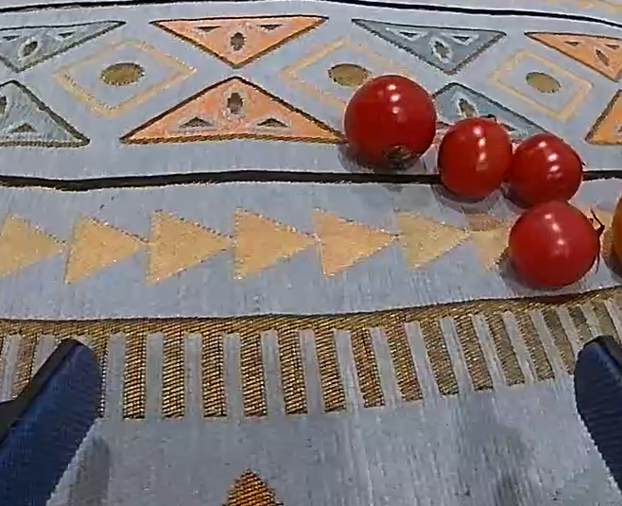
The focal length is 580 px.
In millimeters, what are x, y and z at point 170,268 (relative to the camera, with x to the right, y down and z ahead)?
(-43, 5, 175)

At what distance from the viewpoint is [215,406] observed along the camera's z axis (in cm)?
14.8

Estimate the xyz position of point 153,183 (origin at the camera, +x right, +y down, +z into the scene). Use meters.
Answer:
(-0.055, -0.023, 0.197)

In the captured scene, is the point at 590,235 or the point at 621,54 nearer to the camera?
the point at 590,235

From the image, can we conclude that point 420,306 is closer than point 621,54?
Yes

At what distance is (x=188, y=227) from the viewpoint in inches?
7.33

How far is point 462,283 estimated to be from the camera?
18.3 cm

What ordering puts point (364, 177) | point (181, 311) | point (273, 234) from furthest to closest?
point (364, 177) → point (273, 234) → point (181, 311)

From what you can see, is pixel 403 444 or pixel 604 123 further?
pixel 604 123

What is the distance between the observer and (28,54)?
0.780ft

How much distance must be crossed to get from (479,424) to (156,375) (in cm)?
8.8

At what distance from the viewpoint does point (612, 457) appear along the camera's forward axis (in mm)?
95

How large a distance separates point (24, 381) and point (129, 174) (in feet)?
0.280

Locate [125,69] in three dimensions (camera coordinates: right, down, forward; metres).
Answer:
(-0.082, -0.078, 0.236)

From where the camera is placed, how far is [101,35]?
25.1cm

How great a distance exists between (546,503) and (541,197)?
11.1cm

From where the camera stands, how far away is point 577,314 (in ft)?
0.588

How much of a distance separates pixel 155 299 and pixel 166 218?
0.105 ft

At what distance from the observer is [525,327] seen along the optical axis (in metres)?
0.173

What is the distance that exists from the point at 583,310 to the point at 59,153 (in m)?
0.194

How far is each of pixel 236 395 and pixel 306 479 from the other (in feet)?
0.096

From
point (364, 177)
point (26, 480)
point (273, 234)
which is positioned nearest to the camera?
point (26, 480)

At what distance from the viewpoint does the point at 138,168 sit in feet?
0.658
